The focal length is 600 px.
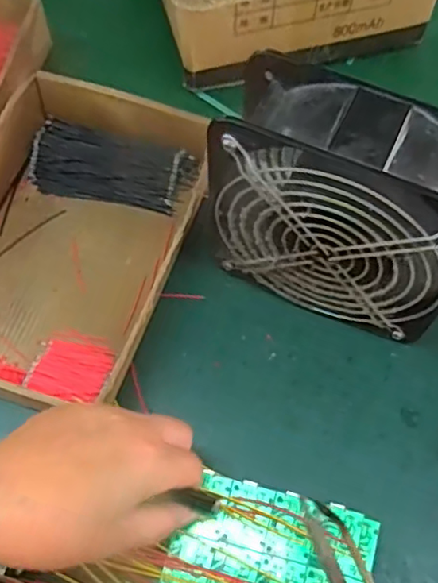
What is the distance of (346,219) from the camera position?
319 mm

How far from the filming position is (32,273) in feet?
1.414

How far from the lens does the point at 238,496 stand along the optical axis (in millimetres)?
334

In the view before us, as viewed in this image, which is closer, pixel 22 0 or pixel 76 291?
pixel 76 291

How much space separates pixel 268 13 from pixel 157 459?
0.346m

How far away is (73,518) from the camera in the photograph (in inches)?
9.76

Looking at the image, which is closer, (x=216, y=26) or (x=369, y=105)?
(x=369, y=105)

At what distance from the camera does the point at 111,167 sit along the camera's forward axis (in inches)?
18.16

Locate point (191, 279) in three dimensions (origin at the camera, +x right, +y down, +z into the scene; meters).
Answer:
(-0.019, -0.008, 0.428)

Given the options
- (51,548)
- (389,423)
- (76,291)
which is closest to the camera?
(51,548)

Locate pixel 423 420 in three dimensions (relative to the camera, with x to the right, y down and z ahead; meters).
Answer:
(0.131, 0.083, 0.378)

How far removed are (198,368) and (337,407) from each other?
0.312ft

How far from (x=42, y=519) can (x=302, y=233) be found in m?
0.201

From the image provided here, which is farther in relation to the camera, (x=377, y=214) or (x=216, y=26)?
(x=216, y=26)

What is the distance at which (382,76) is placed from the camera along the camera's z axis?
0.530 metres

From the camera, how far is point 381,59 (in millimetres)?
540

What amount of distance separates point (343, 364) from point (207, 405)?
0.094 metres

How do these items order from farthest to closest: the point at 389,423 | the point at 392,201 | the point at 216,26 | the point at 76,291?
the point at 216,26, the point at 76,291, the point at 389,423, the point at 392,201

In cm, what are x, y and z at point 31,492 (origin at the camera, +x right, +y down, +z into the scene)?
(-7.8, 8.4, 24.4)

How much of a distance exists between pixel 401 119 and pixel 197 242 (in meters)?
0.181

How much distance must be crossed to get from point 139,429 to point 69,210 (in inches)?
8.89

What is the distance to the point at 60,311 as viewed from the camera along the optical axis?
0.418 meters

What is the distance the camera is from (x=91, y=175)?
0.463 meters
